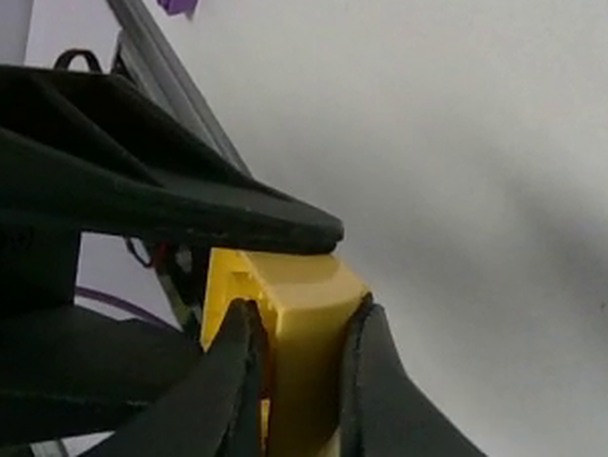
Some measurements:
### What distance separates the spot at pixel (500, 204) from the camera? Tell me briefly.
The estimated depth of the spot at pixel (500, 204) from the camera is 330 mm.

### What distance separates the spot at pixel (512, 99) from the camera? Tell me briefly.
The estimated depth of the spot at pixel (512, 99) from the camera is 317 mm.

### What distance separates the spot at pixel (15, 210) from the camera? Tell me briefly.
The estimated depth of the spot at pixel (15, 210) from the camera is 148 mm.

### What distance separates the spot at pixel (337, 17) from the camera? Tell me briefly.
The estimated depth of the spot at pixel (337, 17) from the camera is 406 mm.

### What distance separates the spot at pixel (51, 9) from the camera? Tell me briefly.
The estimated depth of the spot at pixel (51, 9) from the camera is 749 mm.

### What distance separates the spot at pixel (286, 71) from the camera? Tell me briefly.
The estimated depth of the spot at pixel (286, 71) from the camera is 449 mm.

